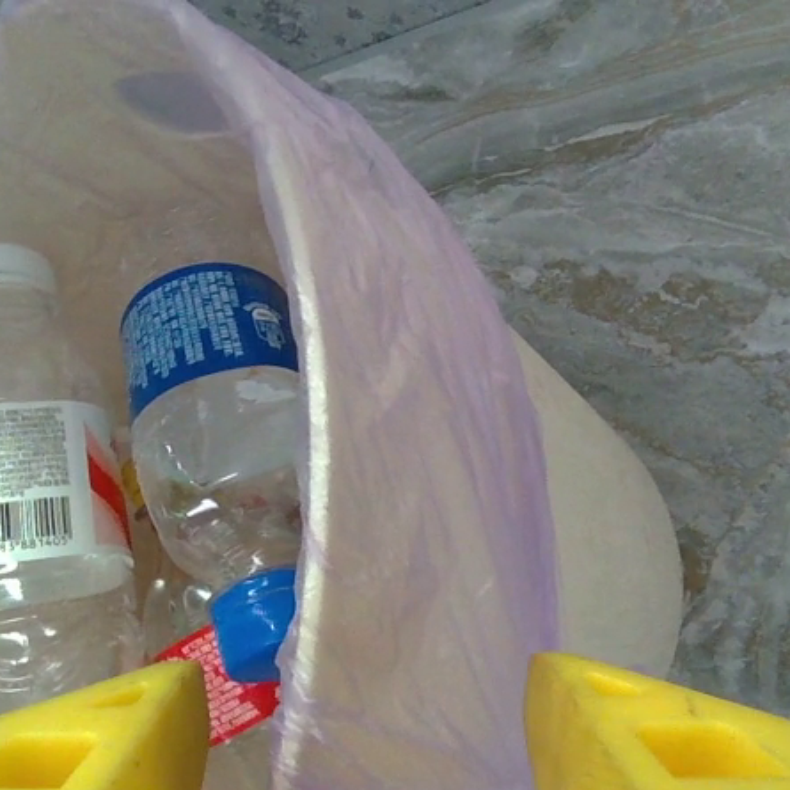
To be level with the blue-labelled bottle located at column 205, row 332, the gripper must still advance 4.5 inches.
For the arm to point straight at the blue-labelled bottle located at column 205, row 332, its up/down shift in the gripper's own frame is 0.5 inches up.
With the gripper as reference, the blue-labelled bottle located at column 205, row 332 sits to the left.
